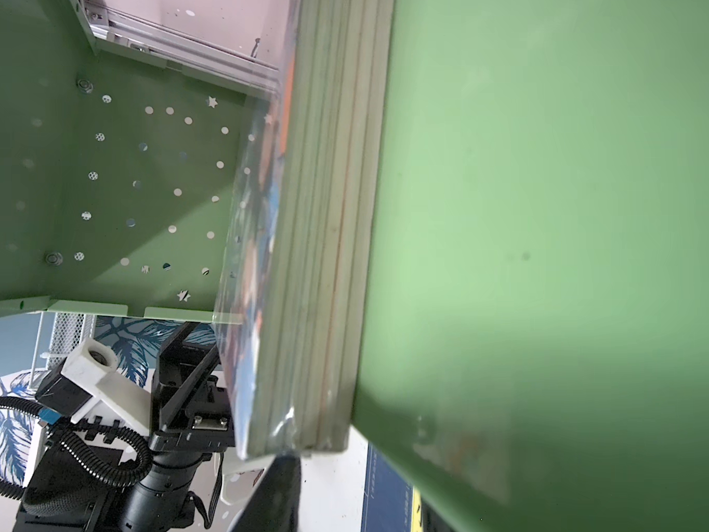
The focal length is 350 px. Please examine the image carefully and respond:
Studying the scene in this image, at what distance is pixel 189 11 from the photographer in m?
0.564

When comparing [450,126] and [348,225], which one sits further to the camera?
[348,225]

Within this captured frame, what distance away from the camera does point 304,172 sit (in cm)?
8.1

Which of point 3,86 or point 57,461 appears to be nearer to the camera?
point 3,86

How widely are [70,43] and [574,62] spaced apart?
360mm

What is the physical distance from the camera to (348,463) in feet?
1.242

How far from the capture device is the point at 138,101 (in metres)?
0.290

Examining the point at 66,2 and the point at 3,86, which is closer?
the point at 66,2

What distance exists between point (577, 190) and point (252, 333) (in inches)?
2.87

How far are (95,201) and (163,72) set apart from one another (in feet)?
0.383

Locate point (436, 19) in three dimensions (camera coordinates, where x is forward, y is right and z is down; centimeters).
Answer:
(6.5, 1.6, -4.4)

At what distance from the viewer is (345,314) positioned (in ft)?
0.280

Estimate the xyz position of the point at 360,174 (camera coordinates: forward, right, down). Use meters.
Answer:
(0.085, 0.002, -0.021)

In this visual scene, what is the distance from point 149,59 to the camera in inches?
11.31

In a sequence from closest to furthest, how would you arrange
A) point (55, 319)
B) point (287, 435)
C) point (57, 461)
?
point (287, 435), point (57, 461), point (55, 319)

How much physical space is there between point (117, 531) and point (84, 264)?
0.778 ft

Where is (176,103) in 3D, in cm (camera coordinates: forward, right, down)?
(30.1, -15.3, -13.2)

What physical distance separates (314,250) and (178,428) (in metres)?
0.274

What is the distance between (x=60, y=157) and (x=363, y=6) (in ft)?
0.966

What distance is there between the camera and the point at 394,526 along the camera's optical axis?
0.266 metres

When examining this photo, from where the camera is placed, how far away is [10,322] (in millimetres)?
570

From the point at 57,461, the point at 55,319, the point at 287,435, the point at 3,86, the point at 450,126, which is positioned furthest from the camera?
the point at 55,319

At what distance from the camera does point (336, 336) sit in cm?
8.5
